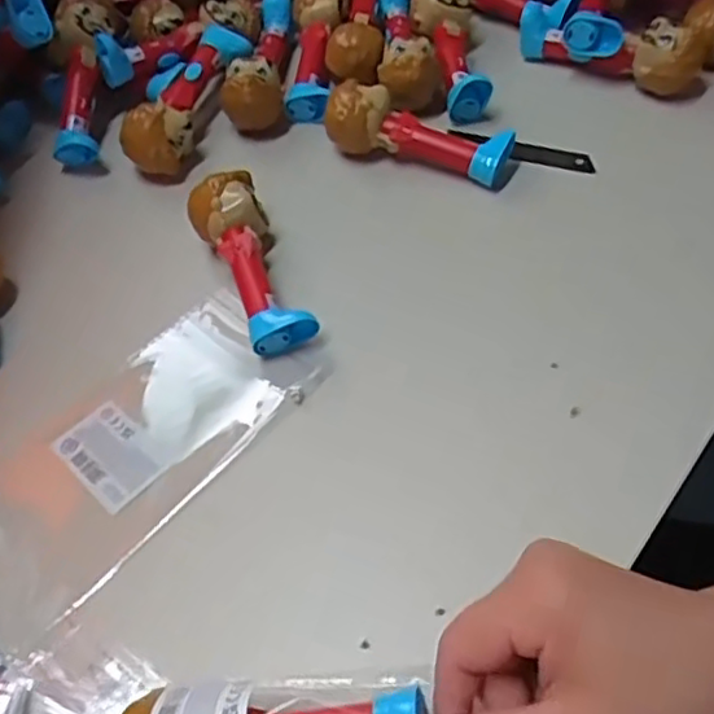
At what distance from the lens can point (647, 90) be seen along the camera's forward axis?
1.720 feet

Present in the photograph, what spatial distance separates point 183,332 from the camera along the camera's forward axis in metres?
0.448

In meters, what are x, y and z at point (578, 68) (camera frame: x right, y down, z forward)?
(0.160, -0.208, 0.549)

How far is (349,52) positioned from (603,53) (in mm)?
175

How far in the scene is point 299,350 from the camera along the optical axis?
0.430 m

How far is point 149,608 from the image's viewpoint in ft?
1.174

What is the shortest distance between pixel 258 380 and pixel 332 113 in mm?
192

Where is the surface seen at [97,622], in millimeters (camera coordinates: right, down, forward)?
(-119, 122, 350)

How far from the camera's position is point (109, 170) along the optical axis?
539 millimetres

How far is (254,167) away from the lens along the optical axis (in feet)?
1.713

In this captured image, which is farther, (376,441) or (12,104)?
(12,104)

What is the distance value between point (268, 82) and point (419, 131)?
11.0 cm

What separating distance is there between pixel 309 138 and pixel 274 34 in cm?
10.5

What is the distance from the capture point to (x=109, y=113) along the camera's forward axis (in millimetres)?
568

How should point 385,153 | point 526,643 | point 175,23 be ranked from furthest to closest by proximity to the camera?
point 175,23 → point 385,153 → point 526,643

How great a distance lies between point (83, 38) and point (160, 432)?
0.296m

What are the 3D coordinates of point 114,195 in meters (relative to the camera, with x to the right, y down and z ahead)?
(-0.167, -0.111, 0.526)

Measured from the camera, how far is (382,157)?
1.691 feet

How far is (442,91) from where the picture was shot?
0.546 m

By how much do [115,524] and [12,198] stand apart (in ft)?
0.871

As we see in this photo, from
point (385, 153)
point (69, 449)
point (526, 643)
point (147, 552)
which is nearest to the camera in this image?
point (526, 643)

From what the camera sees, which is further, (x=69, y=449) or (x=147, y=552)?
(x=69, y=449)

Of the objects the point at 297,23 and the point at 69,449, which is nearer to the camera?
the point at 69,449
